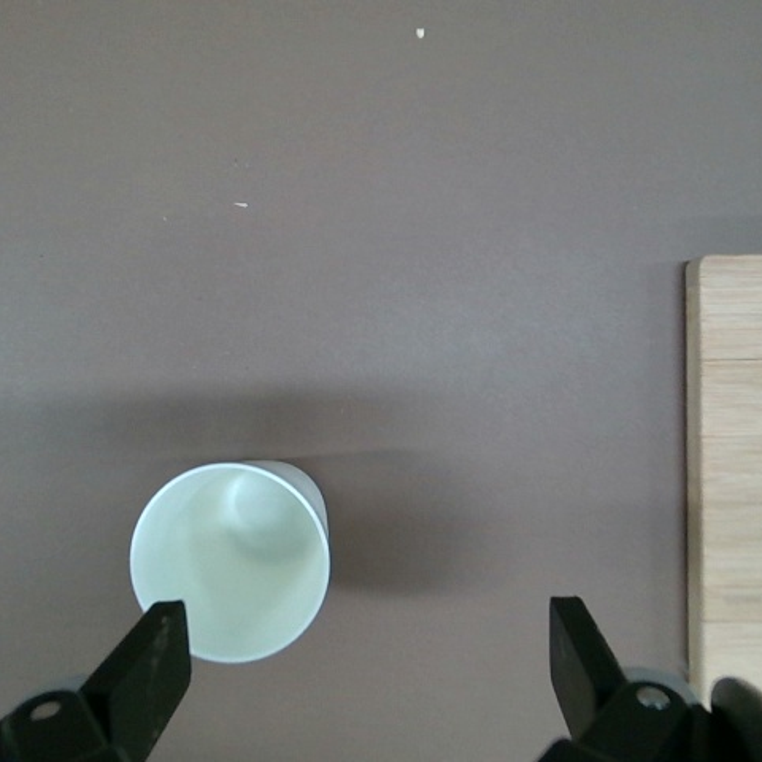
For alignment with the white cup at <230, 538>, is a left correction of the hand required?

yes

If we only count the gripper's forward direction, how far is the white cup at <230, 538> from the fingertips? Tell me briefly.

I'd say 0.133 metres.

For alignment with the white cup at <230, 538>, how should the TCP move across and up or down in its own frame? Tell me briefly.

Move 0.074 metres to the left and 0.032 metres down.

